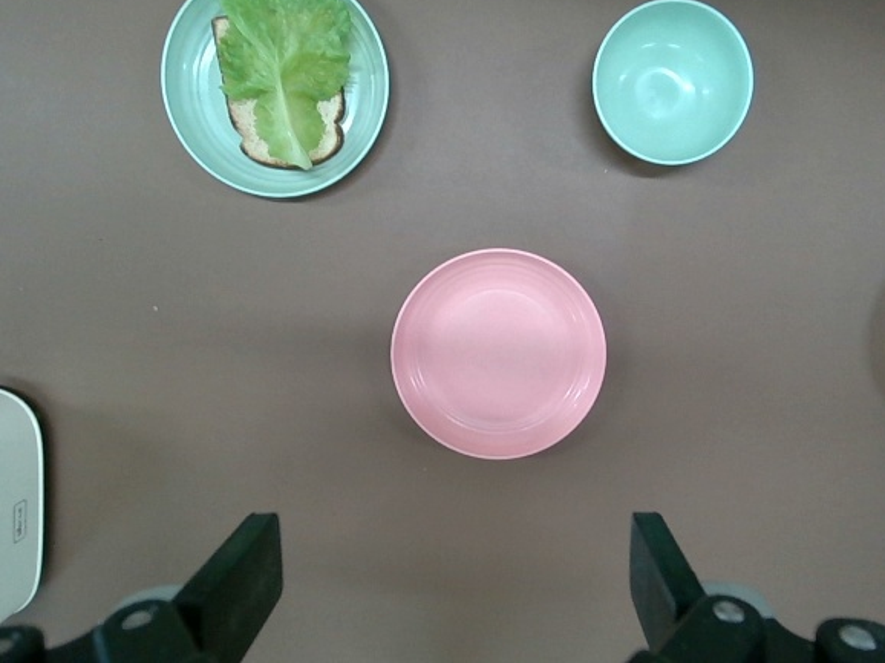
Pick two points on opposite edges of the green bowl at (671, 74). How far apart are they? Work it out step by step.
Real size ≈ 13.5 cm
Edge pixels: (593, 81), (752, 81)
Apparent size = 752 - 593 = 159 px
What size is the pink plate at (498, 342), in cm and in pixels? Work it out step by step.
Real size ≈ 19.6 cm
Edge pixels: (392, 354), (605, 354)
Apparent size = 605 - 392 = 213 px
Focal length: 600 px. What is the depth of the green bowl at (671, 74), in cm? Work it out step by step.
Distance from the camera = focal length * real size / apparent size = 600 * 13.5 / 159 = 50.9 cm
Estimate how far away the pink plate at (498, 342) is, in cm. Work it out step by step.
Distance from the camera = focal length * real size / apparent size = 600 * 19.6 / 213 = 55.2 cm
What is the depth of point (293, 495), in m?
0.587
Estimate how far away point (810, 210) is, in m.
0.555
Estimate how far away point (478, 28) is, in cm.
53.6
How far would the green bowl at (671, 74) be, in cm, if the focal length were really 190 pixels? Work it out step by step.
Distance from the camera = focal length * real size / apparent size = 190 * 13.5 / 159 = 16.1 cm
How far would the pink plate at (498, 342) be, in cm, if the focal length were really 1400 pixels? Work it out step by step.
Distance from the camera = focal length * real size / apparent size = 1400 * 19.6 / 213 = 128.8 cm
